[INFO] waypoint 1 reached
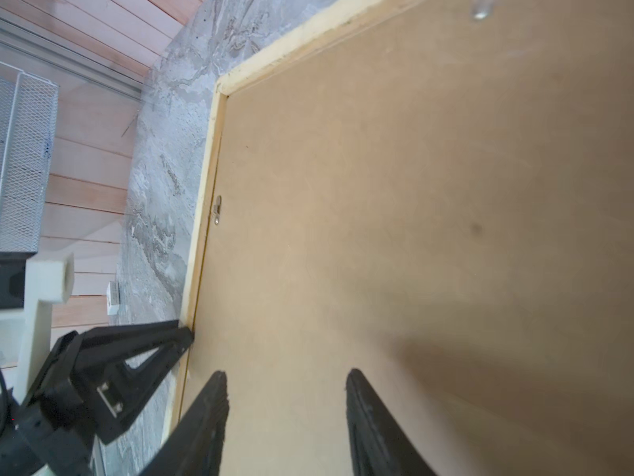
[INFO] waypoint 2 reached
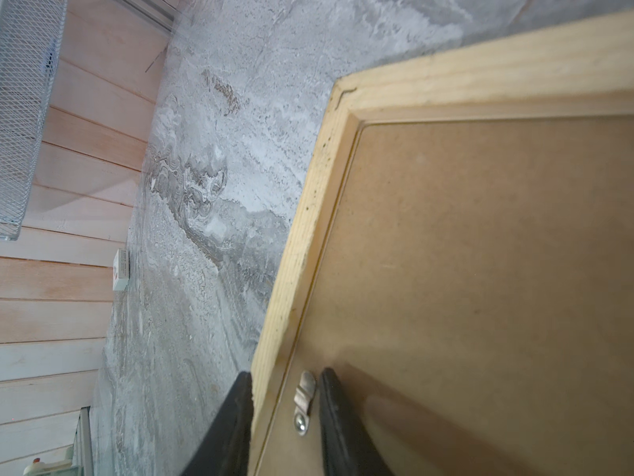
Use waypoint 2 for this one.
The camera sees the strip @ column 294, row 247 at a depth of 4.6 in.
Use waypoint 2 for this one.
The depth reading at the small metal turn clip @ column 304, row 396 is 4.2 in.
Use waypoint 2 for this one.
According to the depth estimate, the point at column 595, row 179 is 2.6 in from the camera.
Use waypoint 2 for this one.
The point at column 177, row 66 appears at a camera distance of 14.0 in.
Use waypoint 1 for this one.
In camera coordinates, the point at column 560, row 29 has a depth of 3.5 in.
